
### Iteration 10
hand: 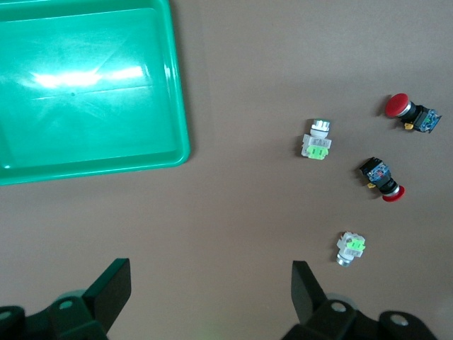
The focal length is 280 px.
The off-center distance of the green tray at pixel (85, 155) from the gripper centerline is 226 millimeters left.
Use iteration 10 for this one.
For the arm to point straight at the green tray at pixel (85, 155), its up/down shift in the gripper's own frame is 66 millimeters up.

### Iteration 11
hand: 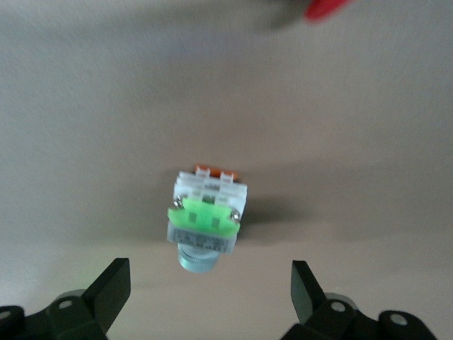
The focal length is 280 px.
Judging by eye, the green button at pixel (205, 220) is 136 millimeters from the camera.
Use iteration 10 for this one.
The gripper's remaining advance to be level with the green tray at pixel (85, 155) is 292 millimeters.
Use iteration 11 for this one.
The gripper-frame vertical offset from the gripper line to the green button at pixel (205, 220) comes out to 41 millimeters up.
